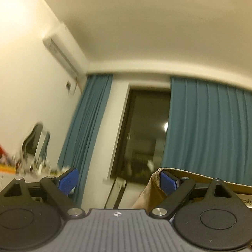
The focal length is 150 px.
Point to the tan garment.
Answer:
[204, 181]

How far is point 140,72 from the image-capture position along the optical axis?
1972 mm

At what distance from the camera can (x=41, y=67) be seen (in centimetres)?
133.4

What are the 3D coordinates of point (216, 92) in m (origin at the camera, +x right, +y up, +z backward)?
(1.303, 0.490, -1.734)

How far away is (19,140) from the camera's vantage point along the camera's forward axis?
1.180 metres

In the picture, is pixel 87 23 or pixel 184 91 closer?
pixel 87 23

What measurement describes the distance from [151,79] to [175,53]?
1.863ft

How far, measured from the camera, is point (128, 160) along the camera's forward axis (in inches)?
75.67

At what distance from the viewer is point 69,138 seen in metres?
1.931

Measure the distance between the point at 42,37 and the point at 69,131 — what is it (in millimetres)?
1340

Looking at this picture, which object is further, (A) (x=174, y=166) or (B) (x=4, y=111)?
(A) (x=174, y=166)

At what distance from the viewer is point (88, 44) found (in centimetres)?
176.5

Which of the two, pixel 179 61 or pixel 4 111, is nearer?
pixel 4 111

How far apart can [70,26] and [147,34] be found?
38.29 inches

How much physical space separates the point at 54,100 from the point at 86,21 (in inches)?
42.78

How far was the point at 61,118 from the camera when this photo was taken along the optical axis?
182.5cm

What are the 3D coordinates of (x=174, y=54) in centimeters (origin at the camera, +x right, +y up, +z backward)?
(66.8, 97.1, -171.9)

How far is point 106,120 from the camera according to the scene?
6.699 ft
